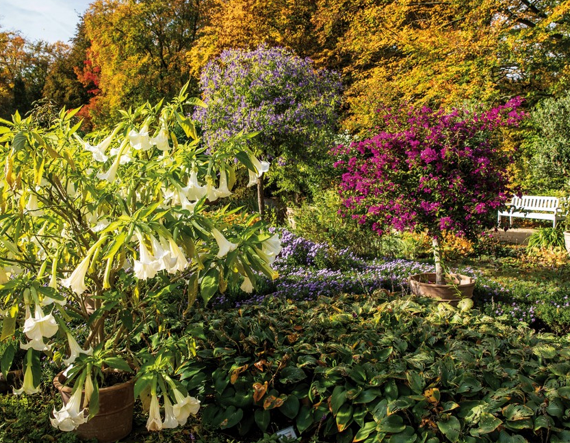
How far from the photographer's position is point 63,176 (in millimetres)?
2532

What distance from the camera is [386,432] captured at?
2410 mm

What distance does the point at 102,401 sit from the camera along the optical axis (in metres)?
2.64

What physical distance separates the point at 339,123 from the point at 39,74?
23.2m

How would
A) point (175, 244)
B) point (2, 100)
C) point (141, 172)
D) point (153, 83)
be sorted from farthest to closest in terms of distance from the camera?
point (2, 100)
point (153, 83)
point (141, 172)
point (175, 244)

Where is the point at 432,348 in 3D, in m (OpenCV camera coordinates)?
(0.95, 0.82, 3.11)

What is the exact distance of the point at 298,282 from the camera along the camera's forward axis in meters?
5.55

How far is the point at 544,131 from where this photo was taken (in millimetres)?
8699

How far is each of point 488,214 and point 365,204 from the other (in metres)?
1.34

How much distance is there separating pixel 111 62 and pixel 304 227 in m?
15.3

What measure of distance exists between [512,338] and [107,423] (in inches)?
102

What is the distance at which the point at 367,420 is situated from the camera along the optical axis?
2.63 m

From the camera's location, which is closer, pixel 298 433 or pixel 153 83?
pixel 298 433

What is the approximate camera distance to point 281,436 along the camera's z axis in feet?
8.78

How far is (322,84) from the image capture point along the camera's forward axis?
9.92 metres

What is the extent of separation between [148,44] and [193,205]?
19826 mm

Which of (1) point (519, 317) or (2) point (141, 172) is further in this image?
(1) point (519, 317)

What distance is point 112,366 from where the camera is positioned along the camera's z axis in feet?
7.12

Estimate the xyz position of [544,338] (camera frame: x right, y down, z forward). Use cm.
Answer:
(177, 80, 328)

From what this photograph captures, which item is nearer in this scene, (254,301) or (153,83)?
(254,301)

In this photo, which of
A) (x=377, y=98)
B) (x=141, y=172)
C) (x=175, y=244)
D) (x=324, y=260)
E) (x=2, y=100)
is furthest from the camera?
(x=2, y=100)

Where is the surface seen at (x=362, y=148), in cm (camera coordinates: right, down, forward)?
(89, -84, 556)

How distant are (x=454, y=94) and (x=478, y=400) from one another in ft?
33.3
